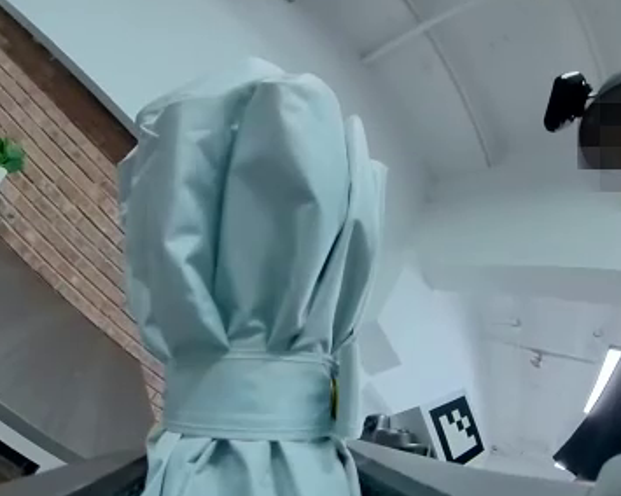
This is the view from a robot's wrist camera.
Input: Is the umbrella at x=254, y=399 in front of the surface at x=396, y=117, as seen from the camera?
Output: yes
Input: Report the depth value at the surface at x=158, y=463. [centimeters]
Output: The depth is 5.9 centimeters.
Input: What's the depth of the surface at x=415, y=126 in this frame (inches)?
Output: Roughly 81.9 inches from the viewpoint.
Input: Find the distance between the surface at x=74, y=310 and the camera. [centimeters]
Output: I'd say 72.4 centimeters.
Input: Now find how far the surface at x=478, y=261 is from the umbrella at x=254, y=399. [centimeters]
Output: Estimated: 164.4 centimeters.
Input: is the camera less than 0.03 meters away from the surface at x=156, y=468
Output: no
